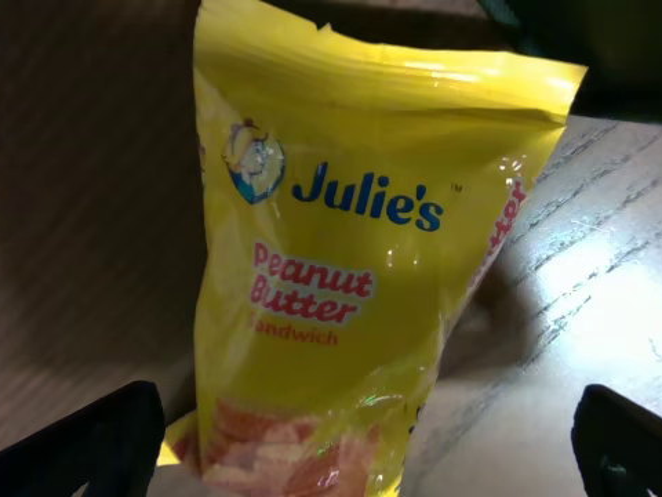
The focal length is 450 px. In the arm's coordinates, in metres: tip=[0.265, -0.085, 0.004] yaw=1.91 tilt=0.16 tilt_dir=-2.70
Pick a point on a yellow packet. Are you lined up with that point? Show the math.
Yellow packet: pixel (378, 144)
Where the gripper would land: (360, 407)
Error right in the picture: about 0.003 m
Error up in the picture: about 0.055 m
Picture right, in the arm's axes = (cos(yaw), sin(yaw)) = (cos(1.91), sin(1.91)) = (-0.333, 0.943)
Picture up, in the arm's axes = (-sin(yaw), cos(yaw)) = (-0.943, -0.333)
Move = error right * picture right + error up * picture up = 0.003 * (-0.333, 0.943) + 0.055 * (-0.943, -0.333) = (-0.053, -0.015) m
New position = tip + move = (0.265, -0.085) + (-0.053, -0.015) = (0.212, -0.100) m
Distance to move = sqrt((-0.053)^2 + (-0.015)^2) = 0.055 m
Lined up (within 0.02 m)? 0.055 >= 0.02, so no
